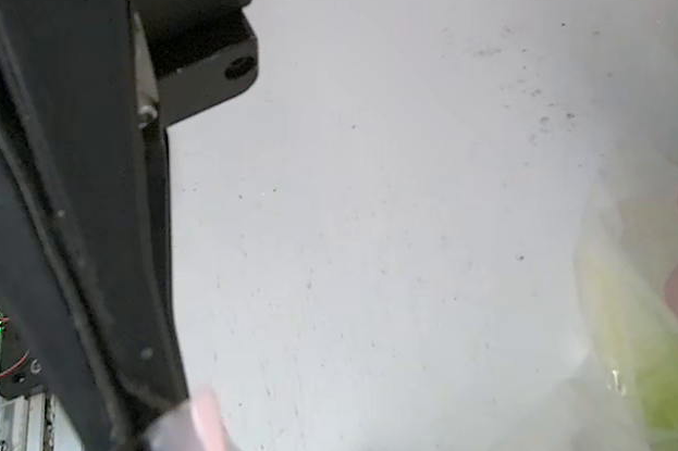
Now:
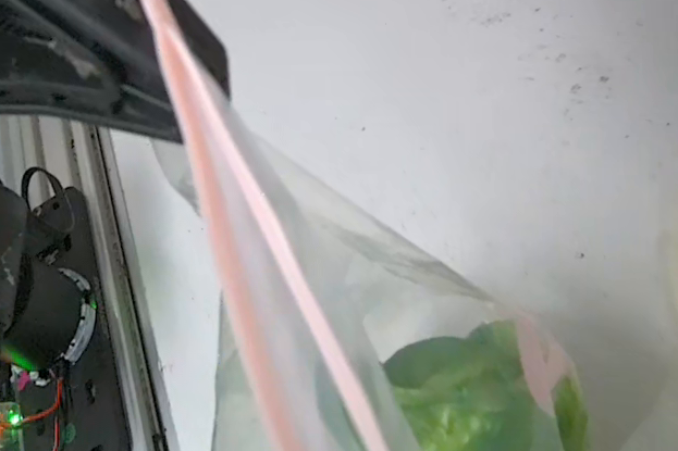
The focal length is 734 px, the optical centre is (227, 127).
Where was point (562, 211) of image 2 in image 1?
[511, 220]
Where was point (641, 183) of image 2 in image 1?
[584, 206]
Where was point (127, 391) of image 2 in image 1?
hidden
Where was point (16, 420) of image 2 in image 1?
out of view
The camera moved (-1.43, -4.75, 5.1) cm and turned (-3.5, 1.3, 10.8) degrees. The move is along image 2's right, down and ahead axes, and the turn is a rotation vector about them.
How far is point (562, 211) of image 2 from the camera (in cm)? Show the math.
In image 1: (511, 220)
Lens distortion: small
Corrected for the turn = (511, 220) rotated by (3.5, -1.3, -10.8) degrees = (499, 122)
Disparity in y = 122 - 211 = -89 px
Pixels from centre = 122 - 127 = -5 px
Depth = (focal length * move down - pixels from centre * move ahead) / disparity = (734 * (-4.75) - (-5) * 5.1) / (-89) = (-3486.5 - (-25.5)) / (-89) = -3461 / (-89) = 38.9 cm
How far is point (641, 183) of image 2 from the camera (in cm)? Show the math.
In image 1: (584, 206)
Lens distortion: small
Corrected for the turn = (584, 206) rotated by (3.5, -1.3, -10.8) degrees = (567, 95)
Disparity in y = 95 - 183 = -88 px
Pixels from centre = 95 - 127 = -32 px
Depth = (focal length * move down - pixels from centre * move ahead) / disparity = (734 * (-4.75) - (-32) * 5.1) / (-88) = (-3486.5 - (-163.2)) / (-88) = -3323.3 / (-88) = 37.8 cm
